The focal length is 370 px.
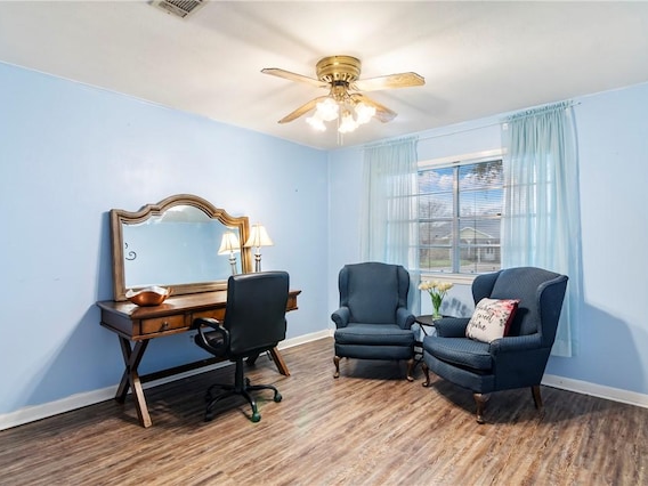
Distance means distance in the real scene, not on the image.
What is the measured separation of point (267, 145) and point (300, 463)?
324cm

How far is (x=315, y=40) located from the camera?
88.3 inches

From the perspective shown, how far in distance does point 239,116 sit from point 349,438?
2.97m

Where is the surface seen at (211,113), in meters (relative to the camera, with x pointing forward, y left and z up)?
(3.57, 1.08, 1.24)

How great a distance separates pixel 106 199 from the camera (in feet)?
9.92

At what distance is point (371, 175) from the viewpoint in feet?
15.0

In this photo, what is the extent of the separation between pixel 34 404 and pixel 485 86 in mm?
4144

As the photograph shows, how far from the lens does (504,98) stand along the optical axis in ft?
10.7

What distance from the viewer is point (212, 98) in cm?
319

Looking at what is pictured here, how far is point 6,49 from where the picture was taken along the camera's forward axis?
2.34 meters

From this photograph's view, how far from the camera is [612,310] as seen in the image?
10.1ft

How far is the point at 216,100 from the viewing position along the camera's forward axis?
3241 mm

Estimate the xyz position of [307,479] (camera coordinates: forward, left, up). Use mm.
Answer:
(2045, 92, -1297)

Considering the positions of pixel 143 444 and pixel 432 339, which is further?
pixel 432 339

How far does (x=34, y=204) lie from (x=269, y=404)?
2.30m

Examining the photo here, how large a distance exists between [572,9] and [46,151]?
11.4 ft

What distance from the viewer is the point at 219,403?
117 inches

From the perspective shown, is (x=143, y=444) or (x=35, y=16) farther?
(x=143, y=444)

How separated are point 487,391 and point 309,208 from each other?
2941mm

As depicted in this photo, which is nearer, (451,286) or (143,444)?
(143,444)

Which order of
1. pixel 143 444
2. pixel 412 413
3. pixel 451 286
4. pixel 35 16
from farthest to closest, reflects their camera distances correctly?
pixel 451 286
pixel 412 413
pixel 143 444
pixel 35 16

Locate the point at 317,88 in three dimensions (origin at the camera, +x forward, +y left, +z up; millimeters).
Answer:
(2834, 49, 1172)

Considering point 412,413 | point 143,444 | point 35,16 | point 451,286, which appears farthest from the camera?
point 451,286
